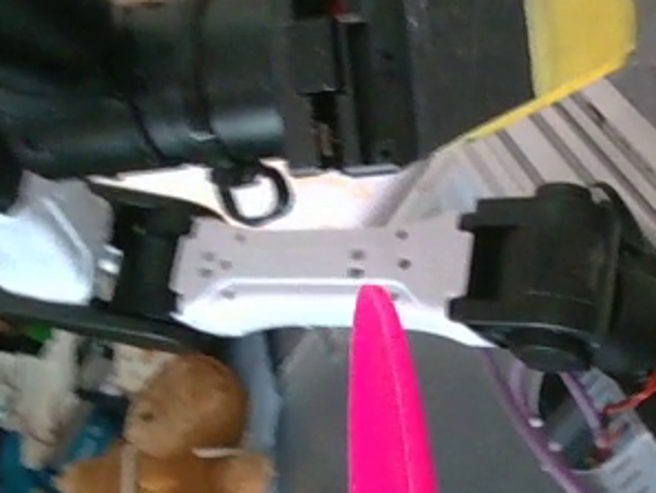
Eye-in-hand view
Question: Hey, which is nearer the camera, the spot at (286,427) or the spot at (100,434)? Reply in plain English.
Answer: Should be the spot at (286,427).

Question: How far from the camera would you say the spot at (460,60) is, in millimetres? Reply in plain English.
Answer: The depth is 228 mm.

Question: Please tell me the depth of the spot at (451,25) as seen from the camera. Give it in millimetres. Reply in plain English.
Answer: It's 227 mm away.

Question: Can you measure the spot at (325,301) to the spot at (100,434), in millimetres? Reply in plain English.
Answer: My estimate is 915 mm.

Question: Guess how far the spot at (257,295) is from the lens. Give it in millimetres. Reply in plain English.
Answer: Looks like 505 mm.

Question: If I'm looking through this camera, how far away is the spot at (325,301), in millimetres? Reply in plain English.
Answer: It's 484 mm away.

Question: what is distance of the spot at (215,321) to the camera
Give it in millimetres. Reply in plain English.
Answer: Maybe 540 mm.

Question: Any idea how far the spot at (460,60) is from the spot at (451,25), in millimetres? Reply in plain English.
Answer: Roughly 9 mm in a straight line.

